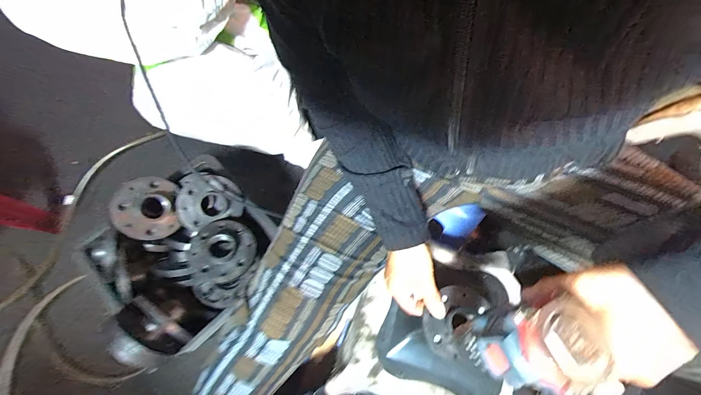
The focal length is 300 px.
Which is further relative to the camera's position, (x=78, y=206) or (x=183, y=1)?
(x=78, y=206)

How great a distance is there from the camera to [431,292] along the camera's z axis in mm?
385

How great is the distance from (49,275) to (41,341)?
15.8 cm

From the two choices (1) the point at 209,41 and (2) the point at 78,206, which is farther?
(2) the point at 78,206

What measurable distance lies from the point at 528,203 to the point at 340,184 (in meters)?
0.283

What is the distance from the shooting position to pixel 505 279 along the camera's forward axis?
48.5 centimetres

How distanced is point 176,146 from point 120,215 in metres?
0.617

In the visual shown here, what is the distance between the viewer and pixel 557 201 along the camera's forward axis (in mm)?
424

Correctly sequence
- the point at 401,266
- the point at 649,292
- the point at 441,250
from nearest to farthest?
the point at 649,292, the point at 401,266, the point at 441,250

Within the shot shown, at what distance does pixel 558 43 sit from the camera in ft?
0.541

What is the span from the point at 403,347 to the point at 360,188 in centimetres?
24.4

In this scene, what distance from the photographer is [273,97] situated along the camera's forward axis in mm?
729

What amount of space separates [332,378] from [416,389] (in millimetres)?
127

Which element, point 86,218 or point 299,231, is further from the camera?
point 86,218

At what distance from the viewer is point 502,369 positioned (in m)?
0.224

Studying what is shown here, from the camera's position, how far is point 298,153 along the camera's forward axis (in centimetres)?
81.8

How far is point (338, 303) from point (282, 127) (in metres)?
0.520

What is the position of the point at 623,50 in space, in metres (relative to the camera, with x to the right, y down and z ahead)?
(0.152, -0.081, 0.164)

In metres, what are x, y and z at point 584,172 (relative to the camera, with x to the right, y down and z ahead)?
(0.317, -0.034, 0.402)

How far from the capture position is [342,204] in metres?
0.397

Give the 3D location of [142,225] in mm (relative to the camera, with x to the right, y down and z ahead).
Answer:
(-321, 44, 458)

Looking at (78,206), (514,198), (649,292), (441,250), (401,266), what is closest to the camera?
(649,292)

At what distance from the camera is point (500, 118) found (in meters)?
0.196
